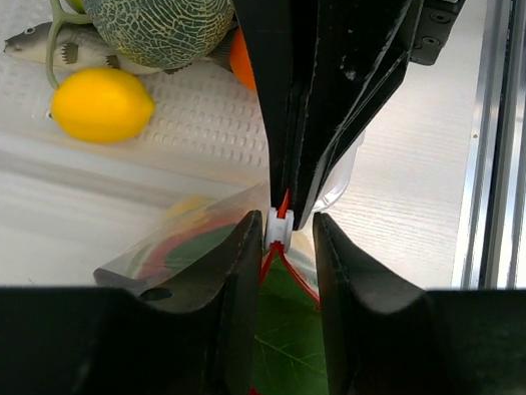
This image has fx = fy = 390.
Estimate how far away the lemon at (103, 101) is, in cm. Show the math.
Actual size: about 6.6 cm
Endpoints: (103, 67), (103, 142)
Size in pixels = 142 - 67 = 75 px
Depth = focal length * actual size / size in pixels = 390 * 6.6 / 75 = 34.3 cm
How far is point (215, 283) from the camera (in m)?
0.083
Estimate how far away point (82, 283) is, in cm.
36.2
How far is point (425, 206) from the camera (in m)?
0.391
